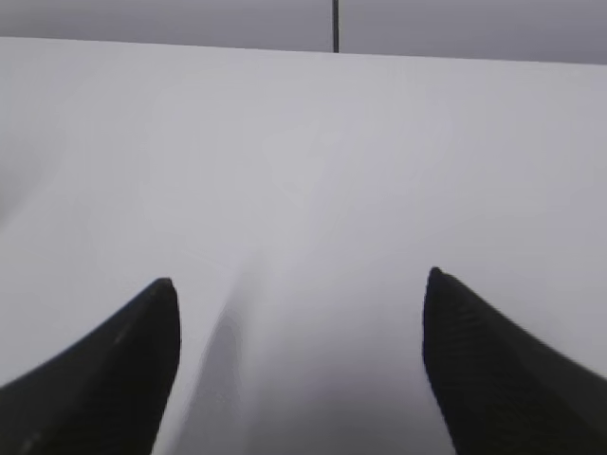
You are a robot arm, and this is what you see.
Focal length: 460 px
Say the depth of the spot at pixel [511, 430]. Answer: It's 78 millimetres away.
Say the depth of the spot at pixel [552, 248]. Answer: It's 175 millimetres away.
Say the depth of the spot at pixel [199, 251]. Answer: It's 187 millimetres away.
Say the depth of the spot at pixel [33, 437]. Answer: It's 59 millimetres away.
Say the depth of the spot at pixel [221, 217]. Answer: It's 200 millimetres away.
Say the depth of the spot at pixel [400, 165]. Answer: It's 216 millimetres away.
